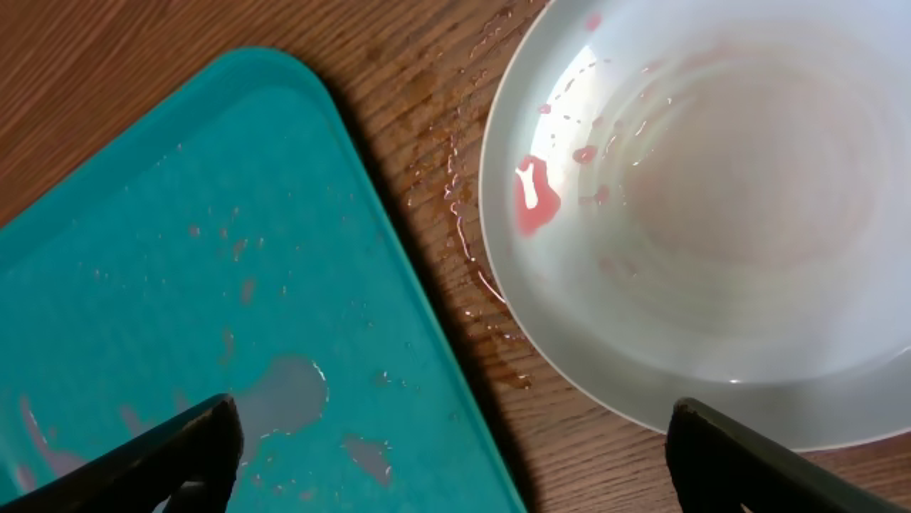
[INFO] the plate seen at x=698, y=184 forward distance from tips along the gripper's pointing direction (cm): 9.9
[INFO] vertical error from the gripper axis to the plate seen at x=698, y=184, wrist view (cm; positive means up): 2.3
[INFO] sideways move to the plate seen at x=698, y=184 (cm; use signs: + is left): -9.3
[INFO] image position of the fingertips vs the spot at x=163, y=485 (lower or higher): higher
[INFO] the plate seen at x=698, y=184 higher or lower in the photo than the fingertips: higher
